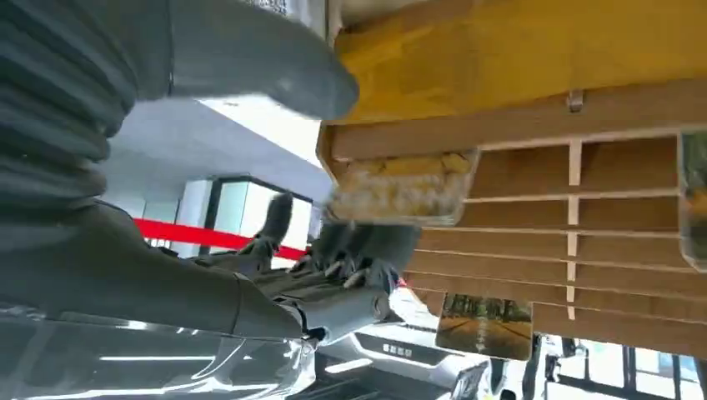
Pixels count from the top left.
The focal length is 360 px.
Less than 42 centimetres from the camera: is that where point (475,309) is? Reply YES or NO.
YES
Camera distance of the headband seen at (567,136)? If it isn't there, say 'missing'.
missing
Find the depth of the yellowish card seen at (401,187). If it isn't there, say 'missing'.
14.0 centimetres
